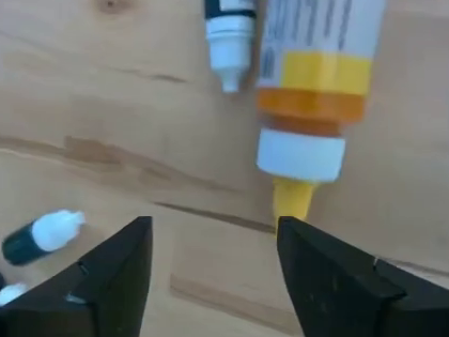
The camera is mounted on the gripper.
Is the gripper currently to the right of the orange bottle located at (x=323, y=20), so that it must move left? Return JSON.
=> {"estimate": false}
